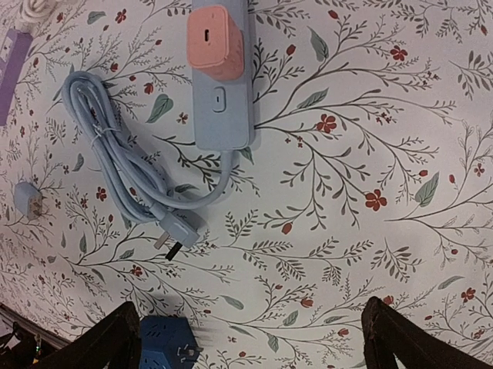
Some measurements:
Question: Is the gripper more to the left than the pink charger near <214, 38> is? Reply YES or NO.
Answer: NO

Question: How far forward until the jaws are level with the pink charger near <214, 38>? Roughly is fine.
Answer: 10 cm.

